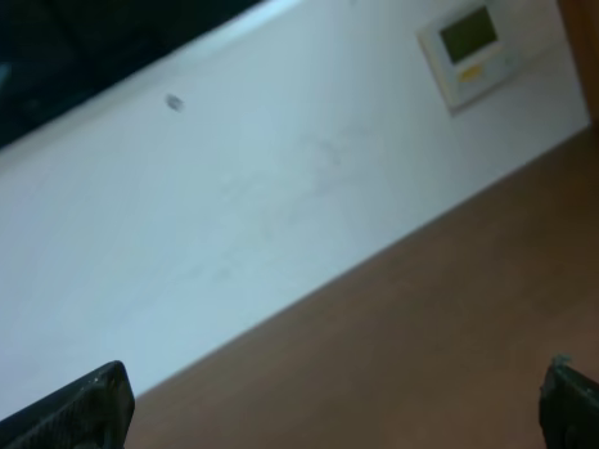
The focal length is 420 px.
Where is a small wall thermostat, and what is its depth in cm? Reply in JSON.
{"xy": [473, 58], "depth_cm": 61.6}
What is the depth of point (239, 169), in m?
0.59
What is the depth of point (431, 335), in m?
0.43
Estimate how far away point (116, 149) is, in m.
0.55
